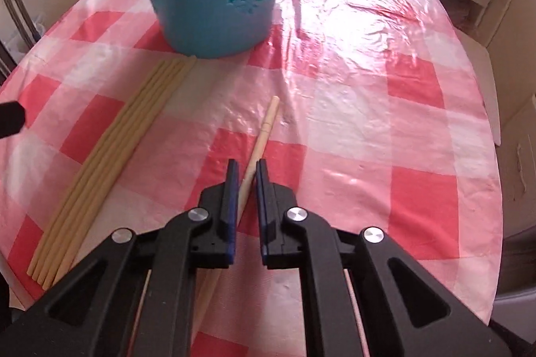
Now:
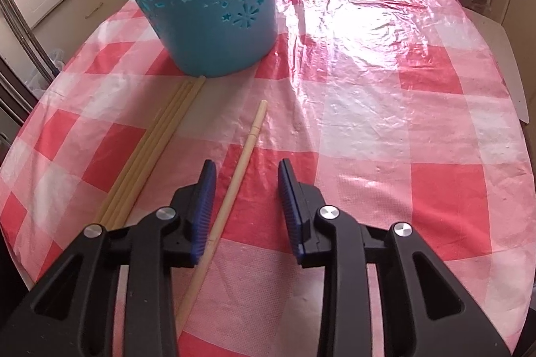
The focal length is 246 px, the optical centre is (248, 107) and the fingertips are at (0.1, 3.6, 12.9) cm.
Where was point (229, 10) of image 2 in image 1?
out of view
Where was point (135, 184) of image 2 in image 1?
[117, 161]
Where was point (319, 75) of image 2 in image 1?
[311, 71]
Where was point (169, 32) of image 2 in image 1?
[168, 8]
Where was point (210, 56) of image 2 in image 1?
[206, 37]
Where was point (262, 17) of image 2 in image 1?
[264, 6]
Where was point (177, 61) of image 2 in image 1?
[169, 37]
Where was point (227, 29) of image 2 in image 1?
[228, 12]
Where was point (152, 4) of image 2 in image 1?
out of view
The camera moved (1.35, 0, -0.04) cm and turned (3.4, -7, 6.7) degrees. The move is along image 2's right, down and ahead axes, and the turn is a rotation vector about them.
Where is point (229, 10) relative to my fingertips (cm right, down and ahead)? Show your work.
In image 1: out of view, so can't triangulate
Depth ≈ 14.8 cm
Right of the camera ≈ -1.2 cm
Down from the camera ≈ -6.3 cm
From the fingertips = (right, down, depth) - fingertips = (-1.2, -6.3, 14.8) - (0.1, 3.6, 12.9) = (-1.3, -9.9, 1.9) cm
If I closed now, would that point be between the fingertips? no
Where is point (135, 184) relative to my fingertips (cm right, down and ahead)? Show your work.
In image 1: (117, 161)
Lens distortion: noticeable, but triangulation still works here
Without the rotation = (117, 161) rotated by (-3.4, 7, -6.7) degrees = (159, 186)
Shift in x = 159 - 135 = 24 px
Pixels from centre = 159 - 248 = -89 px
Depth = (focal length · move right - pixels from centre · move ahead) / shift = (246 · 1.35 - (-89) · (-0.04)) / 24 = (332.1 - 3.56) / 24 = 328.54 / 24 = 13.7 cm
Right of the camera ≈ -7.1 cm
Down from the camera ≈ 4.8 cm
From the fingertips = (right, down, depth) - fingertips = (-7.1, 4.8, 13.7) - (0.1, 3.6, 12.9) = (-7.2, 1.2, 0.8) cm
If I closed now, would that point be between the fingertips? no
